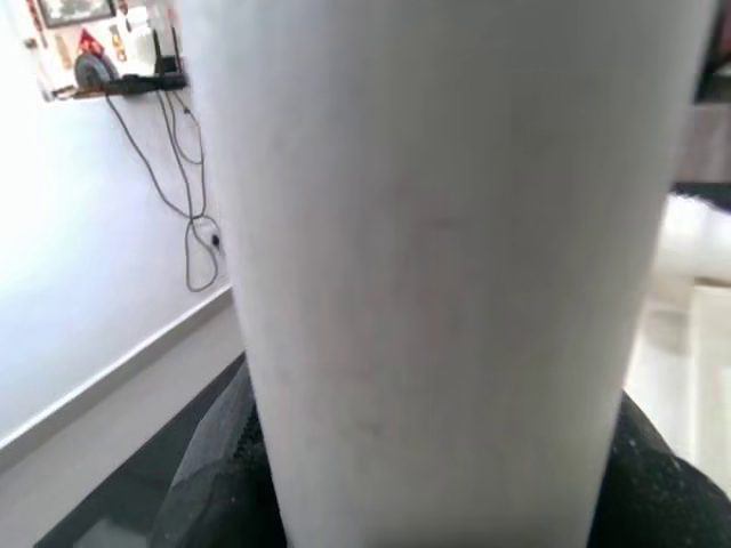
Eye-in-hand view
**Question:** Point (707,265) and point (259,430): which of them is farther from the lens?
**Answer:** My answer is point (707,265).

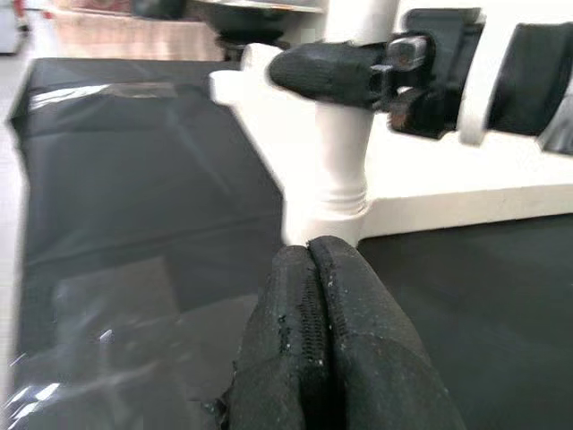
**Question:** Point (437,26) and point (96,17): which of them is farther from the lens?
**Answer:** My answer is point (96,17).

